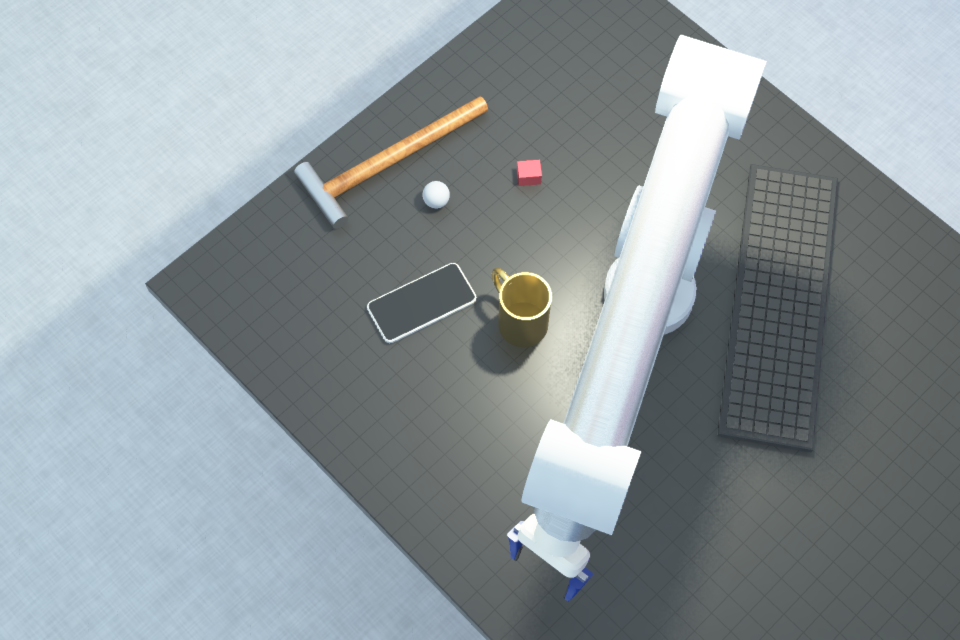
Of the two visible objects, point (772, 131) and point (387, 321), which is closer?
point (387, 321)

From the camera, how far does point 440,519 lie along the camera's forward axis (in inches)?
74.57

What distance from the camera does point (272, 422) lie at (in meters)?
2.60

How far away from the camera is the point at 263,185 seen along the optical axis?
9.200ft

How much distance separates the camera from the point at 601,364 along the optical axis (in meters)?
1.58

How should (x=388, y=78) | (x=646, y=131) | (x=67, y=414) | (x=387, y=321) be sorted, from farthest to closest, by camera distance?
(x=388, y=78)
(x=67, y=414)
(x=646, y=131)
(x=387, y=321)

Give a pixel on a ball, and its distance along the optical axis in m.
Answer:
[436, 194], 2.057 m

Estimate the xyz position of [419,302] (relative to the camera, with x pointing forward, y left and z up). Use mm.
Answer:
(2018, 86, 25)

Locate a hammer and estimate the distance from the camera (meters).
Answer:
[380,161], 2.095 meters

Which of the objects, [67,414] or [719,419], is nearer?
[719,419]

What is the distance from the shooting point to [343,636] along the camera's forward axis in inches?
95.90

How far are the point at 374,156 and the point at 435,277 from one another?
0.703 ft

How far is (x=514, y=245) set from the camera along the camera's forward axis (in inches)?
81.33

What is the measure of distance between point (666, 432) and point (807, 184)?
1.464ft

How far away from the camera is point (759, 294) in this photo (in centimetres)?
201.7

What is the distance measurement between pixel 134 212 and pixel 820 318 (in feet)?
4.63

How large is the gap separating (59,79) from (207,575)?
3.620 ft

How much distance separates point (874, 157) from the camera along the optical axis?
9.313 ft

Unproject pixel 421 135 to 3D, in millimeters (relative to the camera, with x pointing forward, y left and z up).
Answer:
(2113, 87, 276)
